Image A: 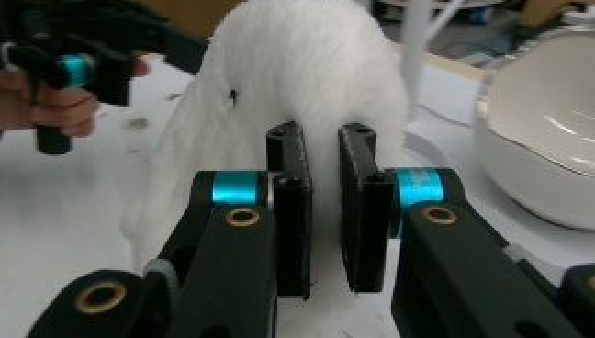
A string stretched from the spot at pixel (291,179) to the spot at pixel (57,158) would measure 35.9 cm.
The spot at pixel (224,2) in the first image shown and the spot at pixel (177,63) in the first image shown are 190.6 cm apart.
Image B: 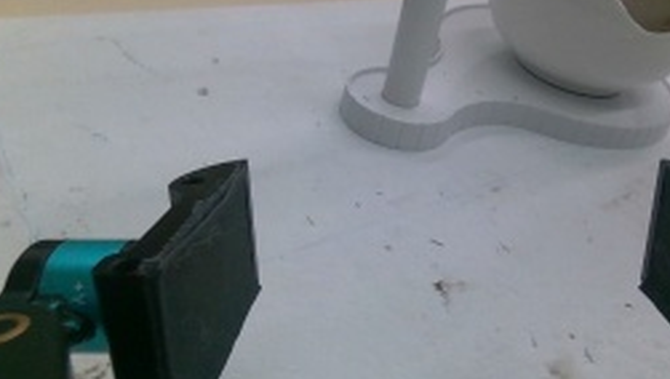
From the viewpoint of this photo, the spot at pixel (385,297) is 21.1 cm away.
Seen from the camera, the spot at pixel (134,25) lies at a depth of 34.2 cm.
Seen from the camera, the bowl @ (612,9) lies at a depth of 28.2 cm.
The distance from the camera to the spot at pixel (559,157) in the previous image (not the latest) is 27.0 cm.
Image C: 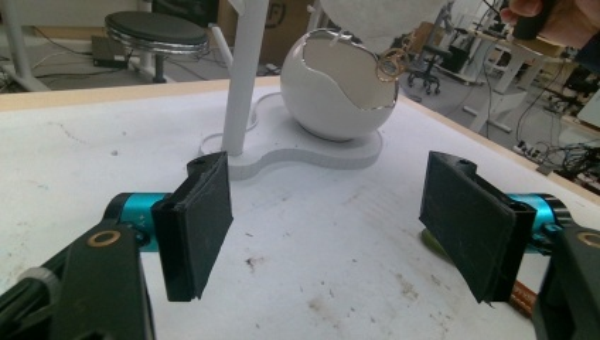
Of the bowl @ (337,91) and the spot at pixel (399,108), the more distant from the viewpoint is the spot at pixel (399,108).
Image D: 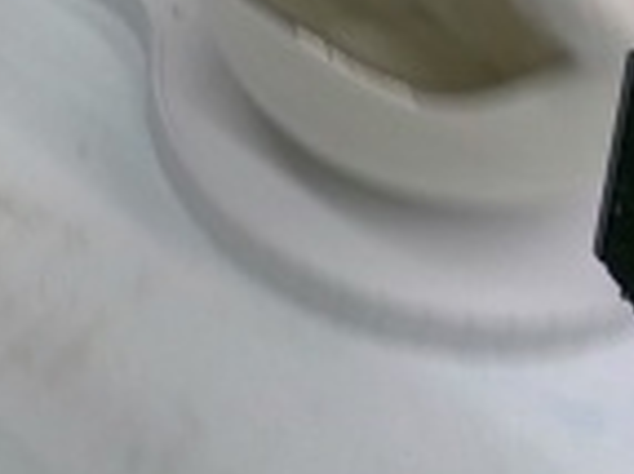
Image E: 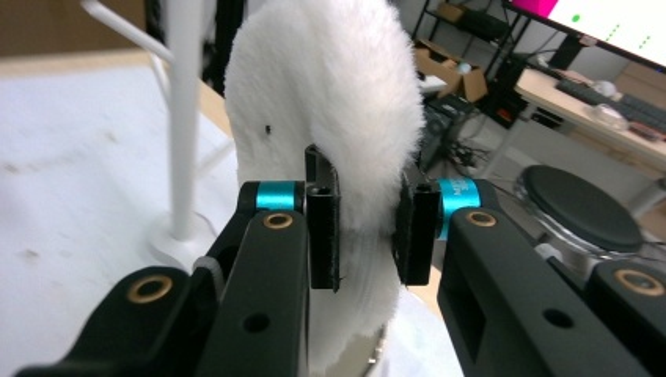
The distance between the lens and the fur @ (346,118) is 9.5 cm.
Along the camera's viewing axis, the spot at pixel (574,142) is 154.4 cm out.
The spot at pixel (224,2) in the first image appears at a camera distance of 198.1 cm.
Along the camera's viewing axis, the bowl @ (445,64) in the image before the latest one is 19.7 cm out.
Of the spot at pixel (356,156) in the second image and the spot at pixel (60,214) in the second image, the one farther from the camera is the spot at pixel (356,156) in the second image.
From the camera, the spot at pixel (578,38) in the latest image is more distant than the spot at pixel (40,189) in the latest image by 99.3 cm.
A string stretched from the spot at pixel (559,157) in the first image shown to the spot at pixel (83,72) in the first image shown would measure 29.1 cm.
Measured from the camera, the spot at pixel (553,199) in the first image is 22.2 cm away.
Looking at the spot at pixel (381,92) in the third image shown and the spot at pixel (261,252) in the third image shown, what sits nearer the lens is the spot at pixel (261,252) in the third image shown.
